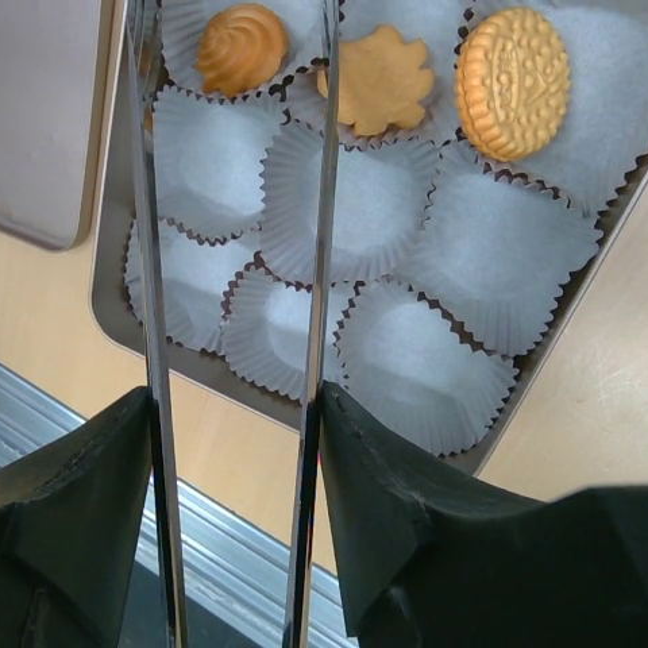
How wide must the gripper open to fit around the orange flower-shaped cookie near column 385, row 84, in centimeters? Answer in JSON. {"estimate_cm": 3.5}
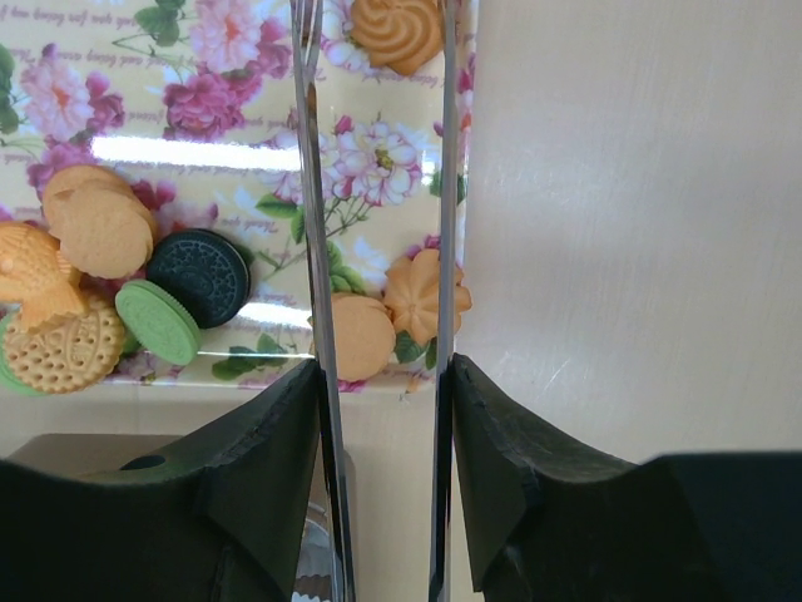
How wide must the gripper open to fit around the round orange cookie near column 364, row 326, in centimeters? Answer in JSON. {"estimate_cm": 2.8}
